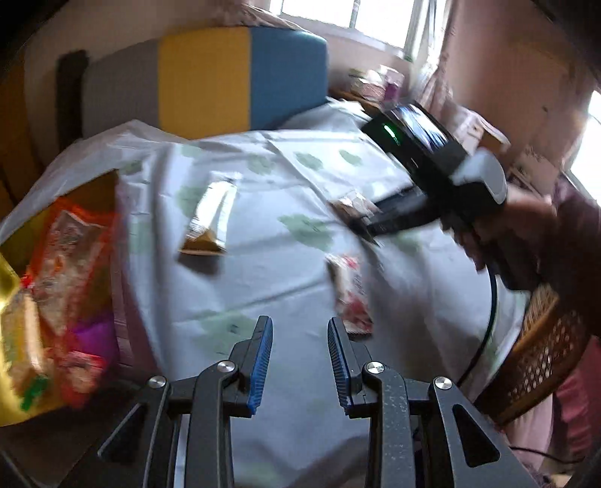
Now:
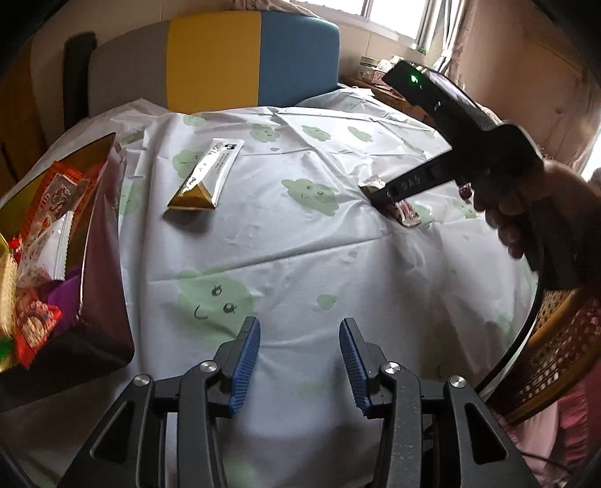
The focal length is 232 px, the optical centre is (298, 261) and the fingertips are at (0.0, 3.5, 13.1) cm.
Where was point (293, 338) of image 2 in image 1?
[300, 363]
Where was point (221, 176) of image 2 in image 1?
[224, 215]
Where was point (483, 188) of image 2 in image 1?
[455, 224]
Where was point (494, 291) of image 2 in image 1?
[476, 307]
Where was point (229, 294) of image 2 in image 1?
[244, 331]
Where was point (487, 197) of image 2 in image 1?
[459, 231]
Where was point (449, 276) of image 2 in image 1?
[432, 298]
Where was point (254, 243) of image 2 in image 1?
[261, 281]
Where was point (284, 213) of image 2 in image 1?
[285, 250]
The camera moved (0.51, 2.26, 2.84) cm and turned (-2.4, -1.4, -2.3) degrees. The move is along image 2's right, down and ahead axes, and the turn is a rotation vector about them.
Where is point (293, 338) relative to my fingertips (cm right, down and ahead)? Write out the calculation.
In image 1: (300, 363)
Lens distortion: too large to triangulate
Estimated depth: about 13.1 cm
Right of the camera: about -0.3 cm
Down from the camera: about 4.5 cm
From the fingertips = (right, down, depth) - fingertips = (-0.3, 4.5, 13.1) - (0.0, 3.5, 13.1) = (-0.3, 1.0, 0.0) cm
Is that point where the fingertips would close? maybe
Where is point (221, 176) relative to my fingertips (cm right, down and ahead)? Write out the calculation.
In image 1: (224, 215)
Lens distortion: too large to triangulate
Estimated depth: about 20.9 cm
Right of the camera: about -7.6 cm
Down from the camera: about -8.5 cm
From the fingertips = (right, down, depth) - fingertips = (-7.6, -8.5, 20.9) - (0.0, 3.5, 13.1) = (-7.6, -12.0, 7.8) cm
Is that point where the fingertips would close? no
